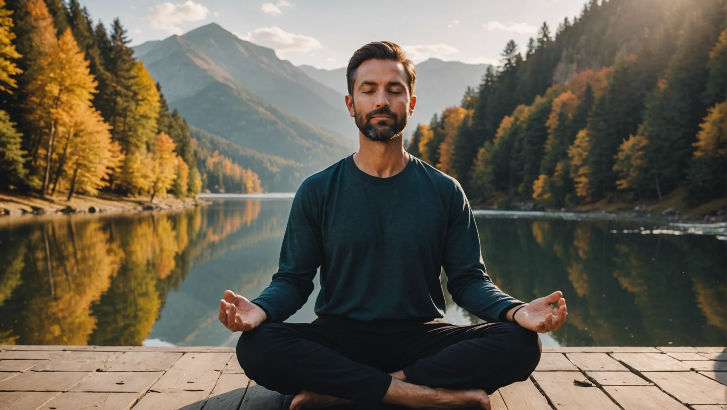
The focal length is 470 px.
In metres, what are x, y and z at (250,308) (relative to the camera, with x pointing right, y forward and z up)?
(-0.58, 2.42, -0.53)

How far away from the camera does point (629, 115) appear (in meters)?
38.3

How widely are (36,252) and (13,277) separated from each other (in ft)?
10.4

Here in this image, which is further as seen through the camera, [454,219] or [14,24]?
[14,24]

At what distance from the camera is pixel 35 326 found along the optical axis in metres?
5.50

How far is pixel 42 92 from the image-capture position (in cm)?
2508

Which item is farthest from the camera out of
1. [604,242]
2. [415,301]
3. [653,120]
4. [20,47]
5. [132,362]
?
[653,120]

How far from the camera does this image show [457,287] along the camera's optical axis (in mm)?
2775

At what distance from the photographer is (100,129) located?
1065 inches

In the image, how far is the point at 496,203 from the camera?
46406mm

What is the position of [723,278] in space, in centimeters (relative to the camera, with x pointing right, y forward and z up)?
(677, 888, -139)

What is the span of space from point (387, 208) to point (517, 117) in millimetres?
53679

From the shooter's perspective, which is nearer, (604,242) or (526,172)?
(604,242)

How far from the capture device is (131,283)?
8305 mm

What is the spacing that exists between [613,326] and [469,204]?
461 centimetres

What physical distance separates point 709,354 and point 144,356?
3996 mm

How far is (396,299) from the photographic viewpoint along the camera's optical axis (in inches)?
102

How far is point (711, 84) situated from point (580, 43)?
131 feet

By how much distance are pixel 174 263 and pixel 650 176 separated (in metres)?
31.5

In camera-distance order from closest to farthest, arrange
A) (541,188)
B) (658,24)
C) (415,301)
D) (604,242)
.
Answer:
(415,301), (604,242), (541,188), (658,24)

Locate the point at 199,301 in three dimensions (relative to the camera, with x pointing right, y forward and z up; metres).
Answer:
(-2.65, 7.62, -1.56)

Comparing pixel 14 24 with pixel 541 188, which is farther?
pixel 541 188

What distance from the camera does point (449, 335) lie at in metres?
2.57
